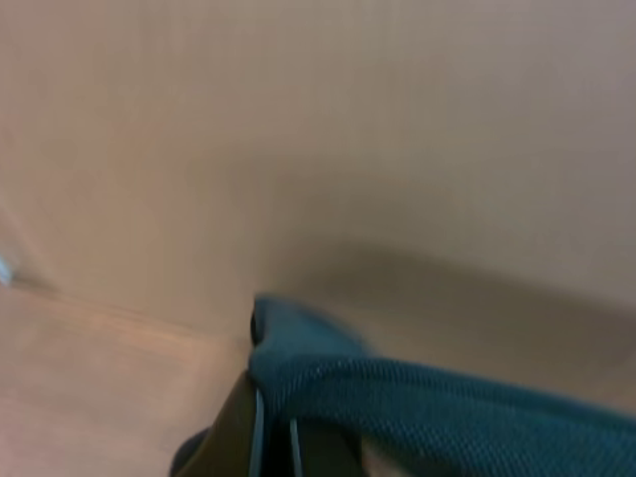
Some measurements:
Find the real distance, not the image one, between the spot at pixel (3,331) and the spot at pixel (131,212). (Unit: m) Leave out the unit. 0.316
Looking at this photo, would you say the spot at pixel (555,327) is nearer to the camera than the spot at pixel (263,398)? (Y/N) N
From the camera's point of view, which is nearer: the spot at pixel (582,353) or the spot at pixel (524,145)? spot at pixel (524,145)
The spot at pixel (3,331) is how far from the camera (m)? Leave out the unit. 0.551
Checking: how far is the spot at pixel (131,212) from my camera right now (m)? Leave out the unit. 0.423
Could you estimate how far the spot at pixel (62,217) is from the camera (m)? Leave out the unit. 0.457
